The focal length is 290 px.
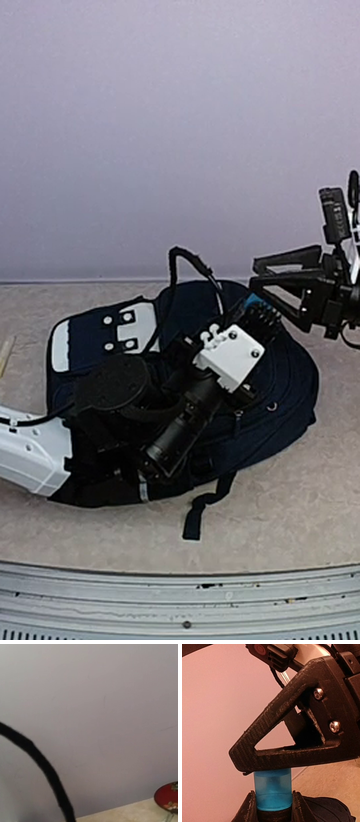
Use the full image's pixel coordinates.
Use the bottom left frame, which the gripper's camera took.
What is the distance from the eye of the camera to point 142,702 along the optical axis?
789 millimetres

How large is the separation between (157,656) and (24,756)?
0.45 m

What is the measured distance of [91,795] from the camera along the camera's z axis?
0.84 m

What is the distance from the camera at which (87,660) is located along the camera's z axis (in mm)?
736

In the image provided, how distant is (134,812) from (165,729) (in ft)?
0.82

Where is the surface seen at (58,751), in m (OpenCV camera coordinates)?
(-0.082, 0.049, 0.792)

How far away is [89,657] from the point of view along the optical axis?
0.73 m

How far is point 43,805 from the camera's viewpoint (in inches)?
32.81

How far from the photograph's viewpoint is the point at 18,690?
28.86 inches

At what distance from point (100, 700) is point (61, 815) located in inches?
13.87

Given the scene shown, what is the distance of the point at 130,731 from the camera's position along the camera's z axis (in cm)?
80.6

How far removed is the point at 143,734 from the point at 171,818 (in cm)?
24.5

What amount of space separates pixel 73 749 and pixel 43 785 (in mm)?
134

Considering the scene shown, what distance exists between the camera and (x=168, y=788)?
0.82 meters

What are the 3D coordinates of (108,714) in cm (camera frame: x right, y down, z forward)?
(5.3, -5.0, 78.4)

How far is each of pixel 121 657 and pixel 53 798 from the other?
43.4cm

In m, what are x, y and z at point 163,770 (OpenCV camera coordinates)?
(0.223, 0.111, 0.855)

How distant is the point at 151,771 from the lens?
0.85 m
